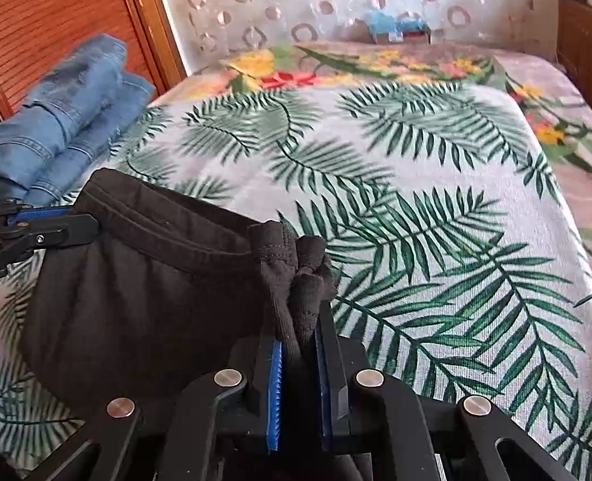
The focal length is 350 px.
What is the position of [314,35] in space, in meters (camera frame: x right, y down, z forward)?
(0.110, -1.227, 1.849)

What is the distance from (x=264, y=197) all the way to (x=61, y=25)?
108.0cm

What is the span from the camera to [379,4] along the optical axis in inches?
63.46

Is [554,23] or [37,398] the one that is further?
[554,23]

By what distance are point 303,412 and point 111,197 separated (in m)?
0.161

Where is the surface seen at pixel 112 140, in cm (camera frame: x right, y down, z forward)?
(-24.5, -13.0, 40.8)

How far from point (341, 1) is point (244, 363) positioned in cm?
211.4

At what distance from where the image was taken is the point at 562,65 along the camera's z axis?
136.8cm

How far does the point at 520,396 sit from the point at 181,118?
0.455m

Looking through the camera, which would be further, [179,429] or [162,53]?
[162,53]

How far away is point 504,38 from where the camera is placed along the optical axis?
147.6 centimetres

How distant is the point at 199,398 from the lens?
0.069 meters

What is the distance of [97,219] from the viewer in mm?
179

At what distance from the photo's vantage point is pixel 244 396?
7.4cm

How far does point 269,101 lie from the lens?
1.317 ft

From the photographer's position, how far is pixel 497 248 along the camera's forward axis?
193 millimetres

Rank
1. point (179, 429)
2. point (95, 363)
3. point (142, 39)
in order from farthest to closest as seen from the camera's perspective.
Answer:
1. point (142, 39)
2. point (95, 363)
3. point (179, 429)

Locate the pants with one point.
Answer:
(142,290)
